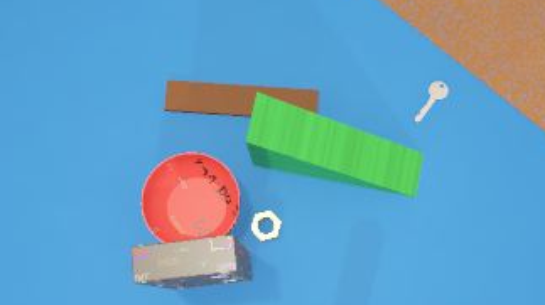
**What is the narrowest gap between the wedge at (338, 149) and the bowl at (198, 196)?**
24 mm.

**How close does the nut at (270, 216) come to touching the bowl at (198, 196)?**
18 mm.

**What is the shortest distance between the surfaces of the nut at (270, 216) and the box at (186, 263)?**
16 mm.

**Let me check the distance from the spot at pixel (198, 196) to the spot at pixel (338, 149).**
144 mm.

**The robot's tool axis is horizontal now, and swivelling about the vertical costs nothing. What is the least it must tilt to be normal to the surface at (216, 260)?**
90 degrees.

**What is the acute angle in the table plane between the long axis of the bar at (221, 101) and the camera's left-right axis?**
5 degrees.

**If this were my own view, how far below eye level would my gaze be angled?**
75 degrees.

